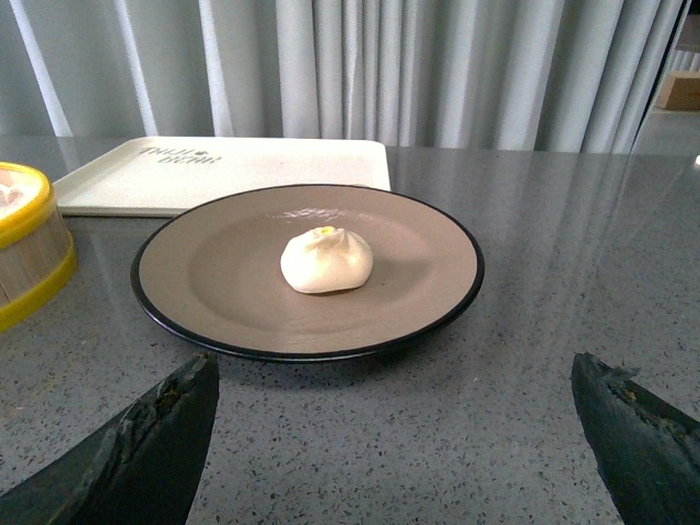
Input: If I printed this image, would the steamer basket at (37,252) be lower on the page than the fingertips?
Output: no
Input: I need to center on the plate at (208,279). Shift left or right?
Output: left
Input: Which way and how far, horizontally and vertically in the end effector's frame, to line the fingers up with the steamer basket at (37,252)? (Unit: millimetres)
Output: left 230 / down 74
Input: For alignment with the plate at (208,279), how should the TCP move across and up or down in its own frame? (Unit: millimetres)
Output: left 103 / down 82
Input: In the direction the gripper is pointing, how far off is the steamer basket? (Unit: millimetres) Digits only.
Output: 193
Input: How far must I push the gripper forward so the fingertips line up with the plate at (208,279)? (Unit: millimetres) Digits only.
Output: 171
